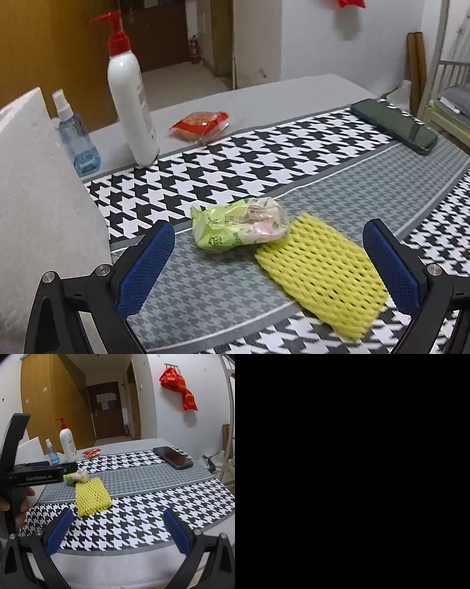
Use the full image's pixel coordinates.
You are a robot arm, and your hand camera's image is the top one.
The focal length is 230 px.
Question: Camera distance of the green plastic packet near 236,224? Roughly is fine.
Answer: 0.17 m

